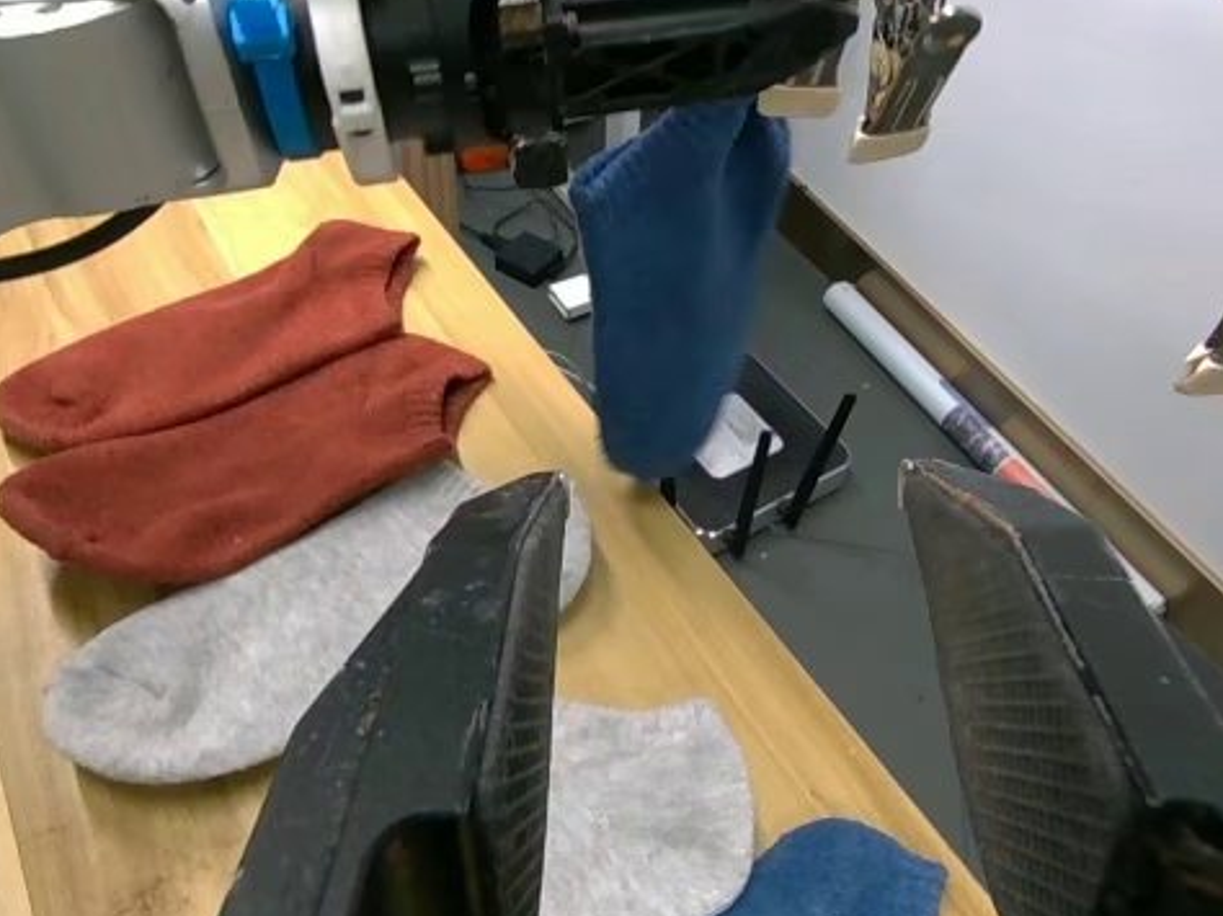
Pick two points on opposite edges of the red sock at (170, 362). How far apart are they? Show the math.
Physical span ≈ 19.1 cm
Endpoints: (10, 435), (415, 253)
Span in pixels = √((415 - 10)² + (435 - 253)²) = 444 px
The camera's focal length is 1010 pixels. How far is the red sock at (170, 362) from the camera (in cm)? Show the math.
Distance = focal length × physical span / span in pixels = 1010 × 19.1 / 444 = 43.4 cm
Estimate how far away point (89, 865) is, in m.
0.299
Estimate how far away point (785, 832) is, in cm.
31.5
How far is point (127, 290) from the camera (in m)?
0.482
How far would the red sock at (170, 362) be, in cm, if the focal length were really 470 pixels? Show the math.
Distance = focal length × physical span / span in pixels = 470 × 19.1 / 444 = 20.2 cm
